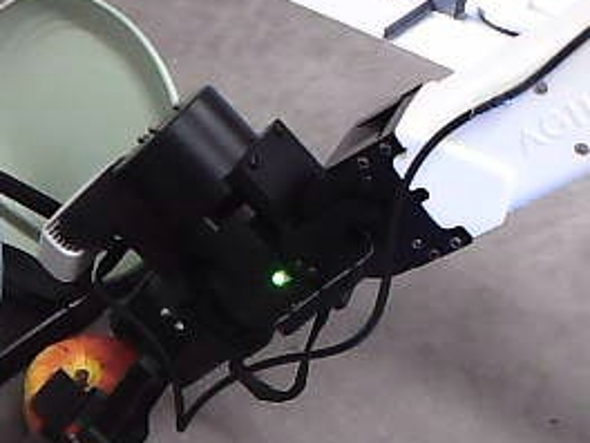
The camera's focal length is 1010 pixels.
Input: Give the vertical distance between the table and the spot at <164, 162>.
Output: 23.1 centimeters
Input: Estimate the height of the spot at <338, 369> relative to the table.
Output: 0.0 centimeters
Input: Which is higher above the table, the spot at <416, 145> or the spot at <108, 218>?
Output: the spot at <416, 145>
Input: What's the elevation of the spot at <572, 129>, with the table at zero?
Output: 28.2 centimeters
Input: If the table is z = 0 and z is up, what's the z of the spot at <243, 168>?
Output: 23.1 centimeters
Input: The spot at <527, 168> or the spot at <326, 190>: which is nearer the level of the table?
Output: the spot at <326, 190>
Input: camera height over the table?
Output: 50.5 centimeters
